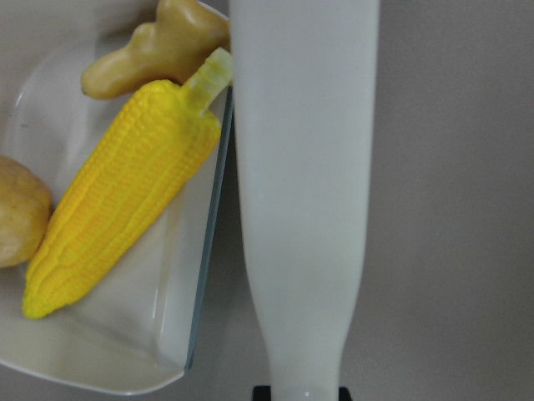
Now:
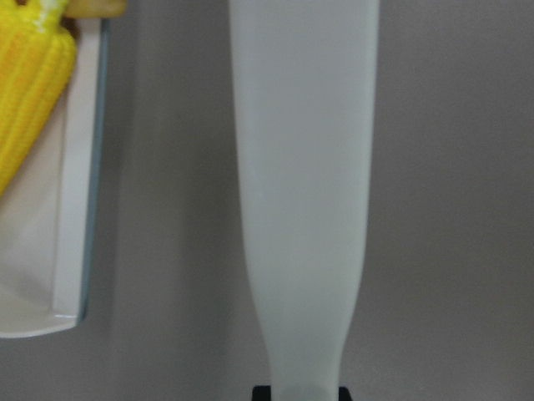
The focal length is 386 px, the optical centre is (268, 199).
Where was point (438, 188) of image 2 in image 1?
out of view
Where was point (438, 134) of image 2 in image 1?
out of view
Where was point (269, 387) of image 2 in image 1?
on the gripper
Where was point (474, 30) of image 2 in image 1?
out of view
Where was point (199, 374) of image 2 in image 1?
out of view
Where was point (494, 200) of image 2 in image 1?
out of view
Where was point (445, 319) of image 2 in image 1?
out of view
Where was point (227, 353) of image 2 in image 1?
out of view
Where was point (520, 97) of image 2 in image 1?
out of view
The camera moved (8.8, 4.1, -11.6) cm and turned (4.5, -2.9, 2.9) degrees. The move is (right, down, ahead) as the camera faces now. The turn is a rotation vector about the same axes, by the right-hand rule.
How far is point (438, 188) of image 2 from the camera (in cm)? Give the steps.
In image 1: out of view, so can't triangulate
Estimated depth ≈ 35.4 cm
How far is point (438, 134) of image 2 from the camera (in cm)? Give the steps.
In image 1: out of view, so can't triangulate
Estimated depth ≈ 34.7 cm
